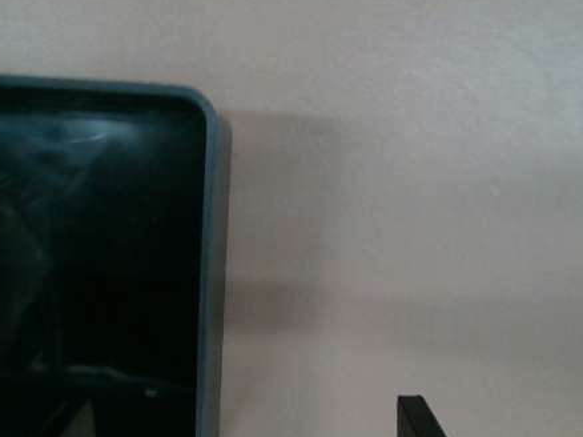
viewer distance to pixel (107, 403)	33 cm
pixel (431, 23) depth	28 cm
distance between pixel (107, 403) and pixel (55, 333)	6 cm
